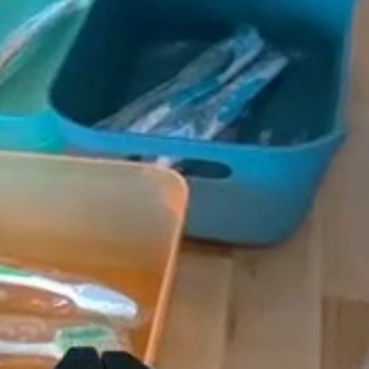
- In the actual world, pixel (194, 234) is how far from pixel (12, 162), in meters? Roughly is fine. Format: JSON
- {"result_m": 0.10}
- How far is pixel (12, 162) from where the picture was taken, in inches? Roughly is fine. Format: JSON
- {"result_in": 14}
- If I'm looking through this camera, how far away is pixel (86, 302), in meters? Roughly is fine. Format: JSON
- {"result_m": 0.35}
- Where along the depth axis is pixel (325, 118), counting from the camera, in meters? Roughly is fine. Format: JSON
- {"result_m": 0.44}
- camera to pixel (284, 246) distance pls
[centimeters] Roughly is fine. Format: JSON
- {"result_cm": 40}
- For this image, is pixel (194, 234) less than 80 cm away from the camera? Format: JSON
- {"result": true}
